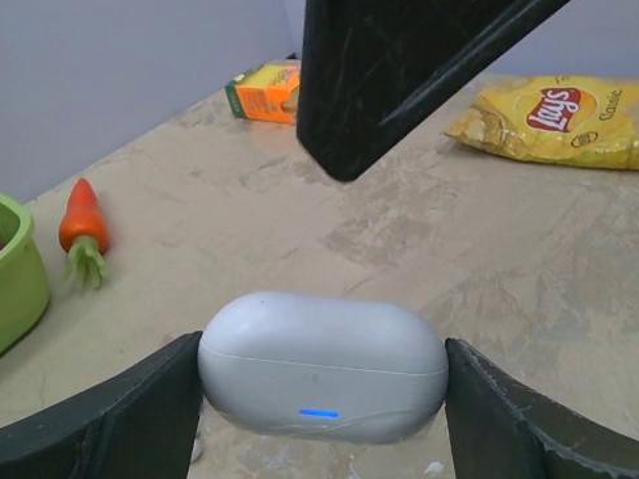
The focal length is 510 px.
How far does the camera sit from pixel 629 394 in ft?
0.910

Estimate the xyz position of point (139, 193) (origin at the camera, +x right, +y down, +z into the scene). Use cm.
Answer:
(-20.5, -5.2, 60.4)

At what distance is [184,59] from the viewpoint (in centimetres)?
78.0

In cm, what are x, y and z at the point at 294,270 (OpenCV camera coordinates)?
(-2.0, 2.7, 43.2)

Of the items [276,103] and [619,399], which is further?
[276,103]

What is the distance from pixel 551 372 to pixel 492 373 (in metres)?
0.218

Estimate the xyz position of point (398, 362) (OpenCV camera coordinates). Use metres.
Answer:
(0.020, 0.031, 0.124)

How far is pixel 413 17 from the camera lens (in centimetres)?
7.7

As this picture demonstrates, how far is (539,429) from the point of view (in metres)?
0.082

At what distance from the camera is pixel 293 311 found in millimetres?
129

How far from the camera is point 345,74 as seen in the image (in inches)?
3.15

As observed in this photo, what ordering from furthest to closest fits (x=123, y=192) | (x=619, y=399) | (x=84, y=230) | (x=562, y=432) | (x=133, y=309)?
(x=123, y=192)
(x=84, y=230)
(x=133, y=309)
(x=619, y=399)
(x=562, y=432)

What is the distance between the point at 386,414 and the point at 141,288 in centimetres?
37.5

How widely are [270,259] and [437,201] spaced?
16.1 cm

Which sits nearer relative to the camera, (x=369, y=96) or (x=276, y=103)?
(x=369, y=96)

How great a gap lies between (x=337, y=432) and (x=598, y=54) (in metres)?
0.659

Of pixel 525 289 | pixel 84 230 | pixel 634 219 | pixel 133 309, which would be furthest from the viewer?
pixel 84 230

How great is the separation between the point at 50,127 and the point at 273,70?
28.9cm

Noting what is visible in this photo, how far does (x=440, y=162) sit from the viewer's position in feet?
1.714

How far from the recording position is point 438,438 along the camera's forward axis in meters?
0.282

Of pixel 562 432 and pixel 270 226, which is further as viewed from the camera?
pixel 270 226

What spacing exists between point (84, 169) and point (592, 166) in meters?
0.607

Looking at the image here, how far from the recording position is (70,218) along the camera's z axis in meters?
0.509
